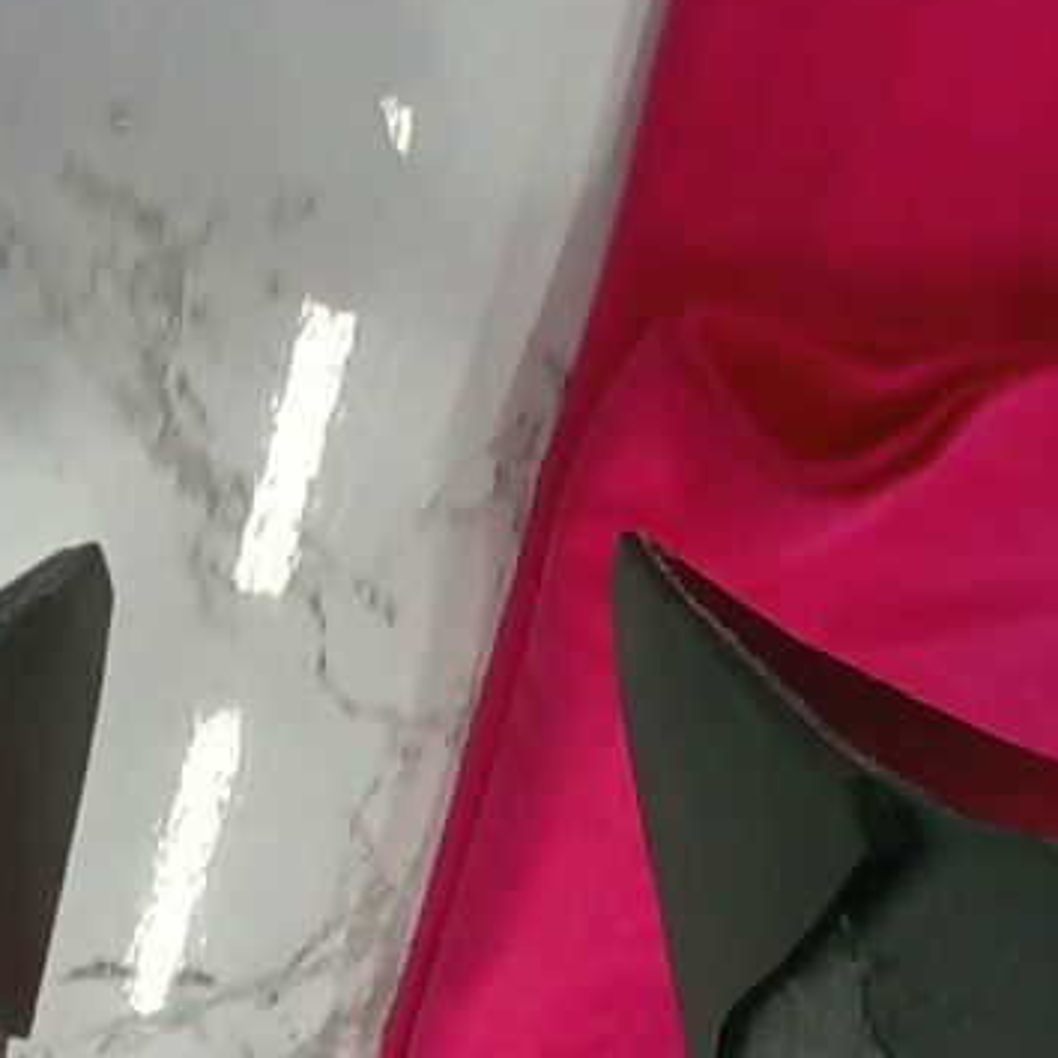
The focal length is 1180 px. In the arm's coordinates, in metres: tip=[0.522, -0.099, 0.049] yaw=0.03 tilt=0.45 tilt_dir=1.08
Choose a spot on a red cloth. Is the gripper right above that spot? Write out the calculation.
Red cloth: pixel (942, 366)
Spot straight below the gripper: (306, 447)
Gap right in the picture ≈ 0.102 m
Gap up in the picture ≈ 0.005 m
Picture right, in the arm's axes = (cos(yaw), sin(yaw)) = (cos(0.03), sin(0.03)) = (1.000, 0.030)
Picture up, in the arm's axes = (-sin(yaw), cos(yaw)) = (-0.030, 1.000)
Move = gap right × picture right + gap up × picture up = 0.102 × (1.000, 0.030) + 0.005 × (-0.030, 1.000) = (0.102, 0.008) m
Goal = tip + move = (0.522, -0.099) + (0.102, 0.008) = (0.624, -0.091) m
Distance to move = √(0.102² + 0.008²) = 0.102 m
Lined up (within 0.02 m)? 0.102 ≥ 0.02, so no
